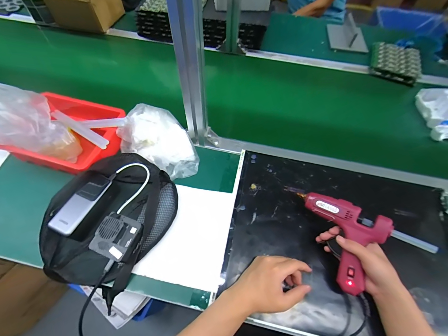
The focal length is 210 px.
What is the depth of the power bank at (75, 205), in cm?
43.3
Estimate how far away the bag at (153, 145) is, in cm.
51.0
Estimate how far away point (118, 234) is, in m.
0.388
